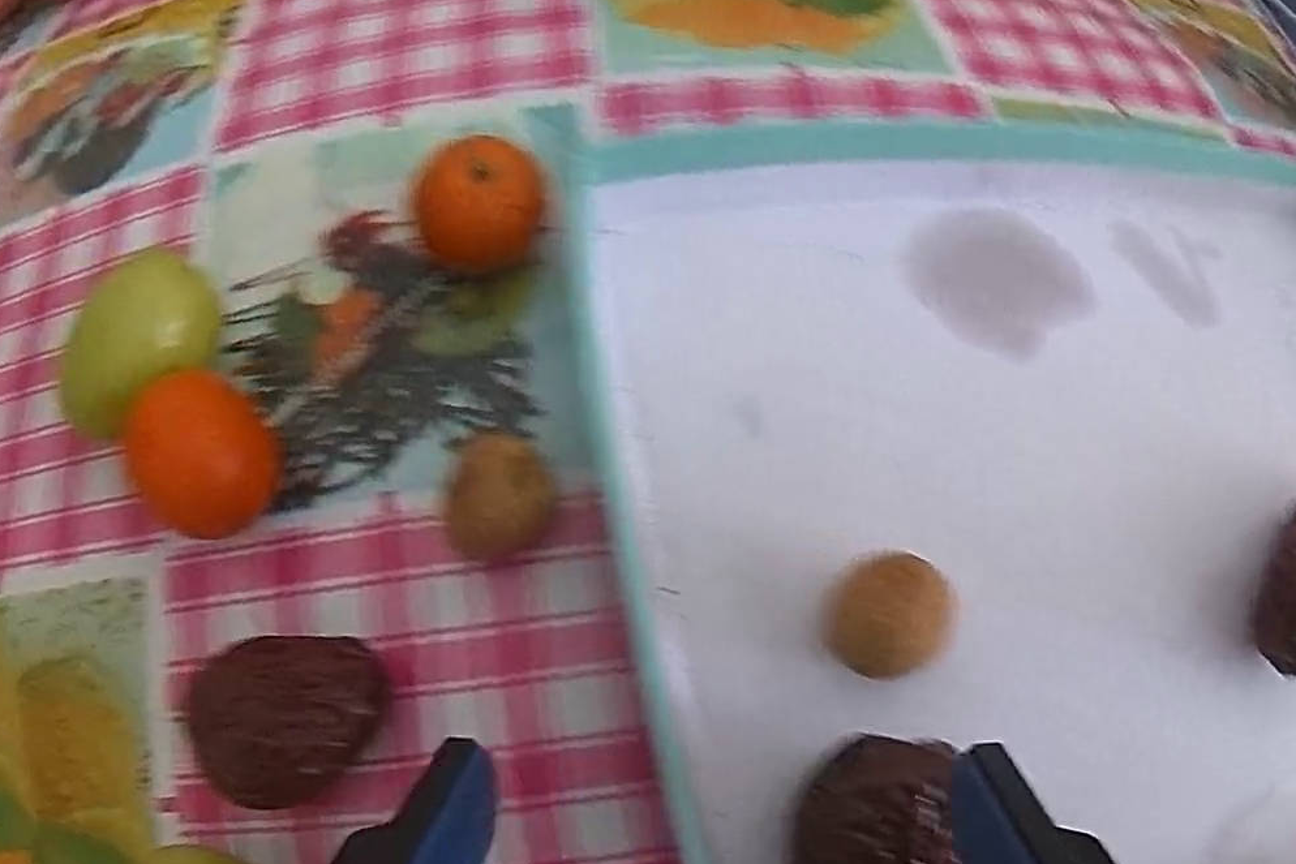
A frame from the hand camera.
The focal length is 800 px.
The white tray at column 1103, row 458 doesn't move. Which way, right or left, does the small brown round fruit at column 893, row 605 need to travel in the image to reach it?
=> Right
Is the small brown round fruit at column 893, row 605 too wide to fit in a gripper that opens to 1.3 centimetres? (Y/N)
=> Y
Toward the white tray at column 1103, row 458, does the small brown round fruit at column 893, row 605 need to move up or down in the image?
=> Up
